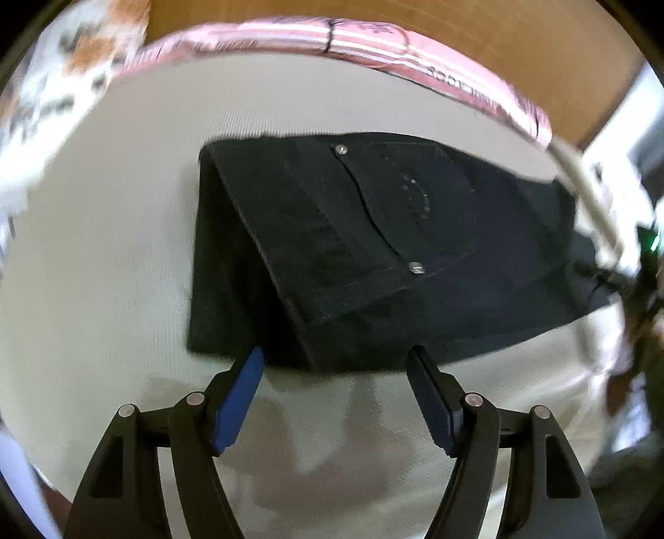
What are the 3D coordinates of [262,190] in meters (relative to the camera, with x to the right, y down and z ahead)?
(-0.048, -0.061, 0.160)

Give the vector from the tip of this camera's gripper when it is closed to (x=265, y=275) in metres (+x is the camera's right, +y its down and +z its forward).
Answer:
(-0.044, -0.038, 0.031)

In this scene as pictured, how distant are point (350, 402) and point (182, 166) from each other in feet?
0.801

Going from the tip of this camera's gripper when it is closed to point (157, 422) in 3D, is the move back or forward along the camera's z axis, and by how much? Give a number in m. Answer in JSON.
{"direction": "back", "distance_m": 0.070}

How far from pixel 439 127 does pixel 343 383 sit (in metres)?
0.377

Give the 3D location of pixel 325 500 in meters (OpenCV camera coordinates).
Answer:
(-0.005, 0.146, 0.123)

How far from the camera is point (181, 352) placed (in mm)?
141

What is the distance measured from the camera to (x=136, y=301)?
14.4cm

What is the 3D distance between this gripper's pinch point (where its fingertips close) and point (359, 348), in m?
0.037

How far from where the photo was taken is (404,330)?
0.561 ft

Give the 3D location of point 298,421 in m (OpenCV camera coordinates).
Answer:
(-0.022, 0.087, 0.140)

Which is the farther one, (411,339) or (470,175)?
(470,175)

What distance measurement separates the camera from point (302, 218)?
0.162 meters

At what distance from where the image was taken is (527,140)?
18.54 inches

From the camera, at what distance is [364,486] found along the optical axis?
132 mm

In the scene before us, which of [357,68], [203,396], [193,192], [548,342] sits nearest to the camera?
[203,396]

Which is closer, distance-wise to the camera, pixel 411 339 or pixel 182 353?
pixel 182 353

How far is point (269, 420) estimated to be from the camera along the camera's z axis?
0.448 feet

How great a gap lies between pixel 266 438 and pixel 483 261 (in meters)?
0.229

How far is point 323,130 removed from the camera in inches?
9.75

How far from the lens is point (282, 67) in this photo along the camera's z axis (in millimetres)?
289

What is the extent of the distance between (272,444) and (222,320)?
84 millimetres

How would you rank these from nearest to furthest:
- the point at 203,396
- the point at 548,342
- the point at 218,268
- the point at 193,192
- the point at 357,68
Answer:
the point at 203,396 → the point at 218,268 → the point at 193,192 → the point at 548,342 → the point at 357,68

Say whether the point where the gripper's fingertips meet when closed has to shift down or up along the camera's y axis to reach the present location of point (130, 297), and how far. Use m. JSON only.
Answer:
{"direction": "up", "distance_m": 0.023}

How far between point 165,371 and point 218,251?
0.297ft

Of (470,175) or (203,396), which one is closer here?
(203,396)

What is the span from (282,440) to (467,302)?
0.173 metres
